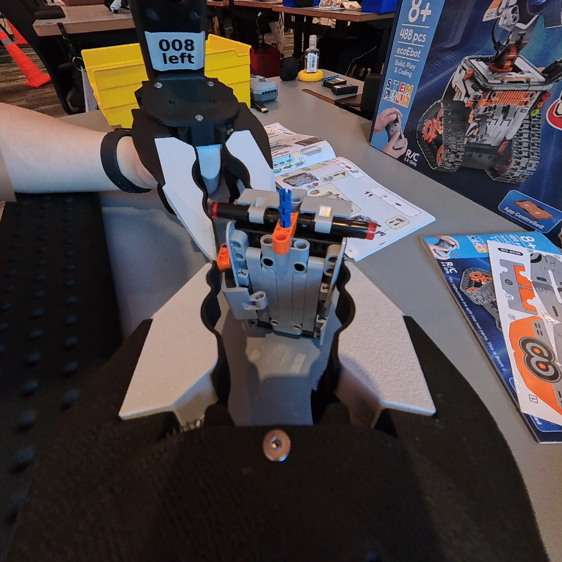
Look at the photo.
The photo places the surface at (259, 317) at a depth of 16 centimetres.
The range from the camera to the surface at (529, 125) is 22 centimetres.
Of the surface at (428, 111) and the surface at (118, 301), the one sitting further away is the surface at (428, 111).
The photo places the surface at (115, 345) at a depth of 18 centimetres.
